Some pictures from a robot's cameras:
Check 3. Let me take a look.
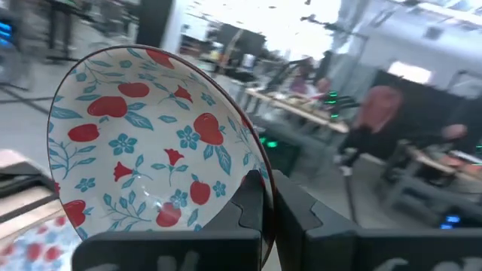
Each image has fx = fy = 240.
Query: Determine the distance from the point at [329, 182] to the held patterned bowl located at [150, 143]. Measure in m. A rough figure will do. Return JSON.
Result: {"answer_m": 3.4}
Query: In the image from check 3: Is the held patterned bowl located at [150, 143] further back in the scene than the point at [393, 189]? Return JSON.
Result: {"answer": false}
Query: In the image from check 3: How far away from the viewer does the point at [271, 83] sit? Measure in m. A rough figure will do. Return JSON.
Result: {"answer_m": 3.4}
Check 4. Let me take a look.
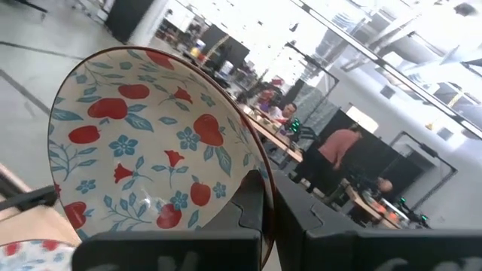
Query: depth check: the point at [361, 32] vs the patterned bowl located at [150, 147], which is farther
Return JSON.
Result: {"answer": "point at [361, 32]"}
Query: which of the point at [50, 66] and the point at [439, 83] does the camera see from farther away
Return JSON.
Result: {"answer": "point at [439, 83]"}
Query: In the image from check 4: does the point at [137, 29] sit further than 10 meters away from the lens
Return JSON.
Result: {"answer": false}
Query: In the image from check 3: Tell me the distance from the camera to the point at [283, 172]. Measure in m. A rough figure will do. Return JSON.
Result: {"answer_m": 2.8}
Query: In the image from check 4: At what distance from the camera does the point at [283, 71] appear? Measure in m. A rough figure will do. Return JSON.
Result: {"answer_m": 3.6}
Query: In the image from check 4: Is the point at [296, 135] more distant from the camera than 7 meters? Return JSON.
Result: {"answer": false}
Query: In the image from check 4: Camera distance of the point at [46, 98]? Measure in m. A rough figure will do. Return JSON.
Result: {"answer_m": 2.3}
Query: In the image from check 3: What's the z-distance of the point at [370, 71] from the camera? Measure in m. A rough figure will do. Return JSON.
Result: {"answer_m": 3.3}
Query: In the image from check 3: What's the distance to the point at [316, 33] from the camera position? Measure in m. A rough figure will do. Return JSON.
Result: {"answer_m": 3.4}
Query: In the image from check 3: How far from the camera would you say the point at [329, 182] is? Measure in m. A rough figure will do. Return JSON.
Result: {"answer_m": 3.3}
